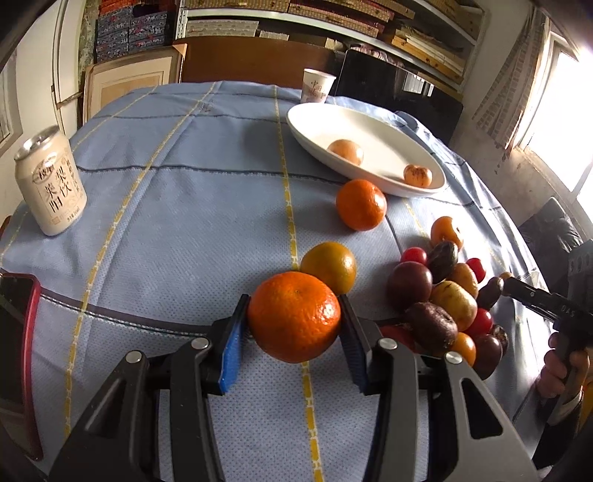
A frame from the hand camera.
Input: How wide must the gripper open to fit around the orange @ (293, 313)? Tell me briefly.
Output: Around 4.3 cm across.
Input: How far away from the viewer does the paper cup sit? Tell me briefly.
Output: The depth is 39.6 cm.
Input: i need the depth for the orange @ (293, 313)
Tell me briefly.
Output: The depth is 9.3 cm.
